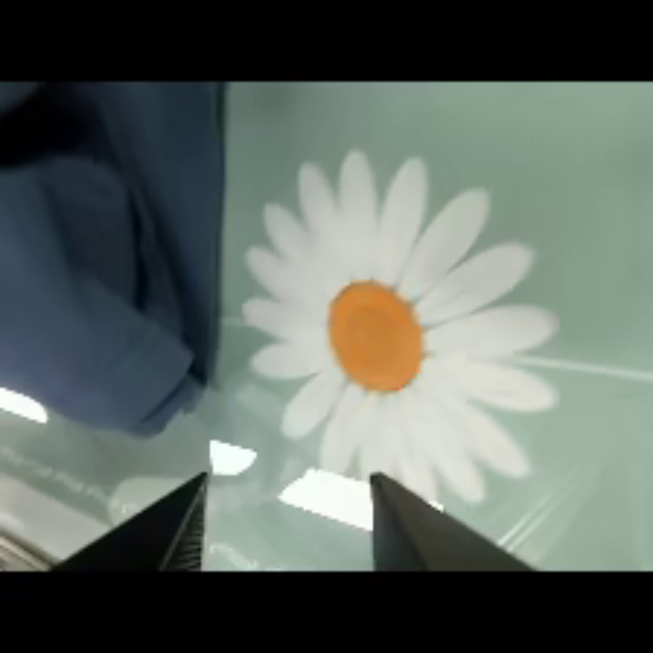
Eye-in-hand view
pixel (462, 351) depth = 8.2 in.
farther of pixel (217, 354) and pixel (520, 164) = Pixel (217, 354).
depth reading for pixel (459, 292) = 8.0 in.
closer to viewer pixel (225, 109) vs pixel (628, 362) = Pixel (628, 362).
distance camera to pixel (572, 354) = 7.3 in.
